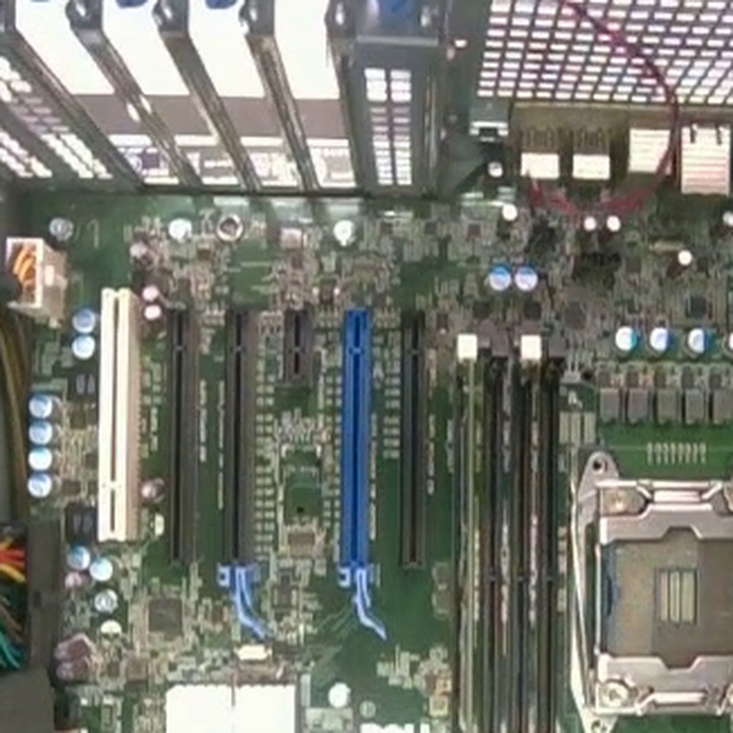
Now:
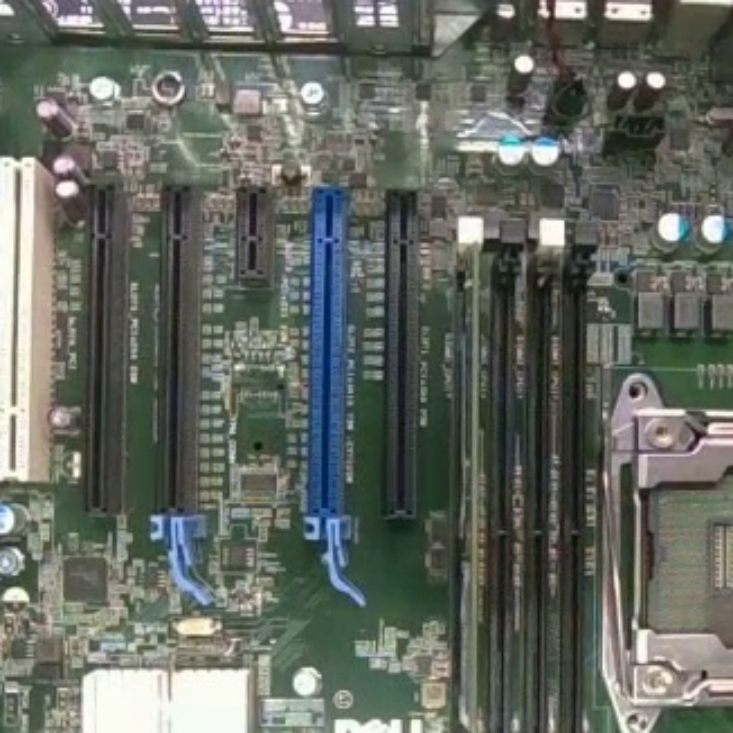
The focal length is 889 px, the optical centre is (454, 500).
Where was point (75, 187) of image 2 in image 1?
[159, 311]
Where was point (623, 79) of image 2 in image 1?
[588, 223]
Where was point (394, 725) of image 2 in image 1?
[408, 728]
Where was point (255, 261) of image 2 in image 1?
[298, 367]
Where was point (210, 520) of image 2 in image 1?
[263, 568]
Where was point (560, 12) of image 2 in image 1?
[538, 173]
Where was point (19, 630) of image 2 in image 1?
[113, 655]
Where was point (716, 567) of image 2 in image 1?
[661, 605]
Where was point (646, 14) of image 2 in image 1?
[605, 173]
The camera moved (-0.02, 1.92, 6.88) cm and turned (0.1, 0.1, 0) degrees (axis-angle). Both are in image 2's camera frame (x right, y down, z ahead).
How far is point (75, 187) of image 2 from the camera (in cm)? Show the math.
In image 1: (159, 311)
Lens distortion: small
Corrected for the turn = (159, 311) rotated by (-0.1, -0.1, 0) degrees = (157, 313)
Disparity in y = 313 − 187 = 126 px
Pixels from centre = 313 − 500 = -187 px
Depth = (focal length × move down − pixels from centre × move ahead) / disparity = (889 × 1.92 − (-187) × 6.88) / 126 = (1706.88 − (-1286.56)) / 126 = 2993.44 / 126 = 23.8 cm
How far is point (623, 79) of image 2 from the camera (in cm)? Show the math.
In image 1: (588, 223)
Lens distortion: small
Corrected for the turn = (588, 223) rotated by (-0.1, -0.1, 0) degrees = (586, 225)
Disparity in y = 225 − 79 = 146 px
Pixels from centre = 225 − 500 = -275 px
Depth = (focal length × move down − pixels from centre × move ahead) / disparity = (889 × 1.92 − (-275) × 6.88) / 146 = (1706.88 − (-1892)) / 146 = 3598.88 / 146 = 24.6 cm
